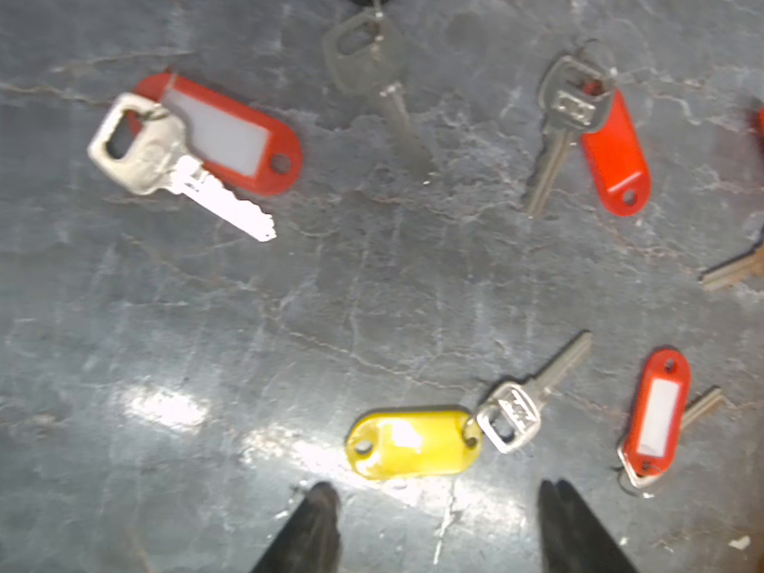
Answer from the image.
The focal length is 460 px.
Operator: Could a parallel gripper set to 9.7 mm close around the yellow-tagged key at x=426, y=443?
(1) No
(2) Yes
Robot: 1
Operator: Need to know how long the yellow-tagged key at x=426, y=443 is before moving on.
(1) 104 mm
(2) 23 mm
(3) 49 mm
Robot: 3
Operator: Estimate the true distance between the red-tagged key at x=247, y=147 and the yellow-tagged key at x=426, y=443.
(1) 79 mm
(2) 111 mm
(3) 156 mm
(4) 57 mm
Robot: 2
